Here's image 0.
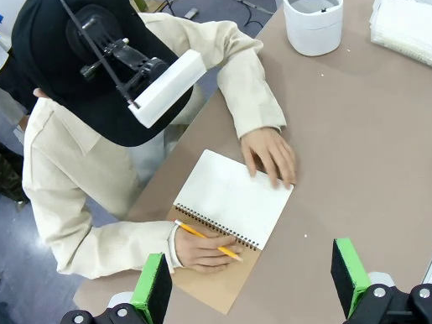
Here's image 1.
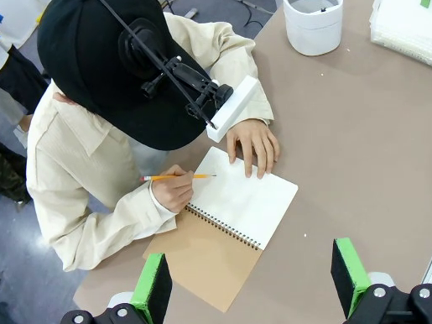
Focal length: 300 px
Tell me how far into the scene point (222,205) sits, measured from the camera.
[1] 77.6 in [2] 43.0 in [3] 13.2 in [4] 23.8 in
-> 4
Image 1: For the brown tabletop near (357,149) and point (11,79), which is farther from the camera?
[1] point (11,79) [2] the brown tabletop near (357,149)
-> 1
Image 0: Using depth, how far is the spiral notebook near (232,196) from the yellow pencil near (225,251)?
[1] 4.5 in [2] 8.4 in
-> 1
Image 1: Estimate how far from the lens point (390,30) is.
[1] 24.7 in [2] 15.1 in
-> 1
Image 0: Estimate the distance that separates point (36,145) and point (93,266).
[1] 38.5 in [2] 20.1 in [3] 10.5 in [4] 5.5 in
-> 3
